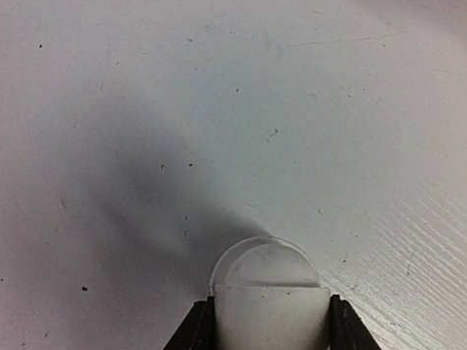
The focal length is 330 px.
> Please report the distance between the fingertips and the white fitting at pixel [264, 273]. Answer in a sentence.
It measures 2.1 cm.
